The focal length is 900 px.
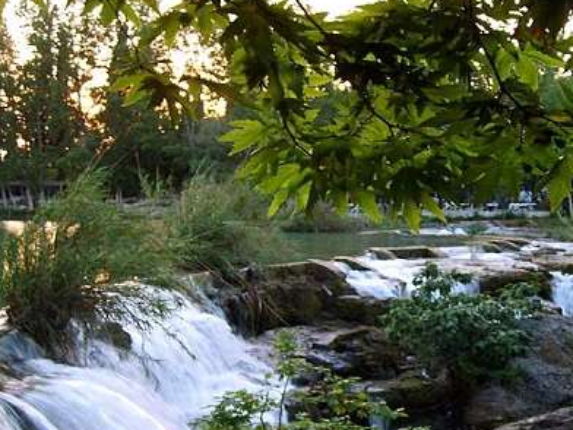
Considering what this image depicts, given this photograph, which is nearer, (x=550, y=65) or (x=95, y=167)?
(x=550, y=65)

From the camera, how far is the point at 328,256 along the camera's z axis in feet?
65.3

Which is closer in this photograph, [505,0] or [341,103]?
[505,0]

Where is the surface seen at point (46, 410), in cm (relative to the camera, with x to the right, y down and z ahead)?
(-171, 140, 663)

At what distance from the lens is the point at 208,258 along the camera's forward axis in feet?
41.6

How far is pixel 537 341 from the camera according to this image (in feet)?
34.6

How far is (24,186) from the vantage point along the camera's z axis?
54.8m

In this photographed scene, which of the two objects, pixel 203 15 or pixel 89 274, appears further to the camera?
pixel 89 274

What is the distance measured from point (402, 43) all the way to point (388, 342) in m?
9.83

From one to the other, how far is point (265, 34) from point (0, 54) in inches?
2090

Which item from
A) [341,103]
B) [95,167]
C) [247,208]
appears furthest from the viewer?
[247,208]

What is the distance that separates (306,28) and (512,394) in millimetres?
8598

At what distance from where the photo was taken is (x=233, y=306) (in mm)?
12073

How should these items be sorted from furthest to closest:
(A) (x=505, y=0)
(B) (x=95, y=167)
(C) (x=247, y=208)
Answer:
(C) (x=247, y=208)
(B) (x=95, y=167)
(A) (x=505, y=0)

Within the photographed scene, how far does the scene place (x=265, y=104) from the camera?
2.08 metres

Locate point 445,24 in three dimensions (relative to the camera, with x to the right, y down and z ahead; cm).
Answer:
(32, -39, 184)

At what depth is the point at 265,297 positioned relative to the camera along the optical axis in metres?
12.7

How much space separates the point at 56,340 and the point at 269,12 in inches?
277

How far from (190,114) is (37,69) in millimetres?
50729

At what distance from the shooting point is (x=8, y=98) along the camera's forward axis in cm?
5178

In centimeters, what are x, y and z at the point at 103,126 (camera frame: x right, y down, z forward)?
(-997, -483, 5066)

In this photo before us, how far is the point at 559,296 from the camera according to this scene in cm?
1594

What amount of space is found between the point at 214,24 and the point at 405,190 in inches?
21.8
